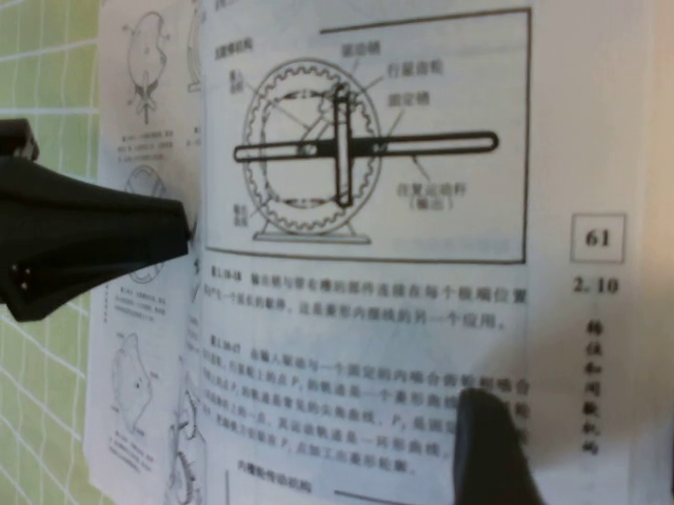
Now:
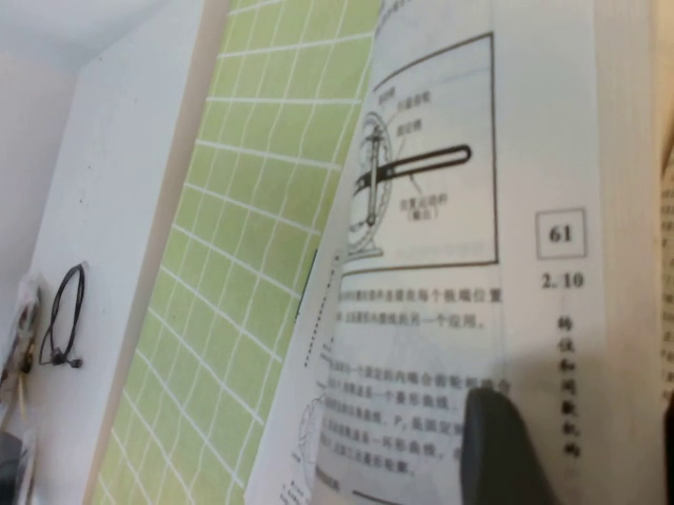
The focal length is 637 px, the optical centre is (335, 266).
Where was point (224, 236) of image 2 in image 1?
hidden
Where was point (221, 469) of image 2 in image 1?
[61, 435]
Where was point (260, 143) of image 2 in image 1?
[30, 100]
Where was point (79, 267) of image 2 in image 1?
out of view
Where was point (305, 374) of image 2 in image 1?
[108, 325]
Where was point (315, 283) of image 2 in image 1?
hidden
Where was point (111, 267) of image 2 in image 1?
out of view
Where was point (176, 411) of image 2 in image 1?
[15, 390]
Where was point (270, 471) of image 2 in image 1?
[98, 425]
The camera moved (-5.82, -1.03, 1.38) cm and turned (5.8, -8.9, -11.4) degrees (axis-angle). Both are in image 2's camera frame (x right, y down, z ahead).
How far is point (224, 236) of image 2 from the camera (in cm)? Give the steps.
Match in image 1: hidden, so can't triangulate
Depth: about 46.5 cm
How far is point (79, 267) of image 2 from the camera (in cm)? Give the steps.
Match in image 1: out of view, so can't triangulate
Depth: about 84.1 cm
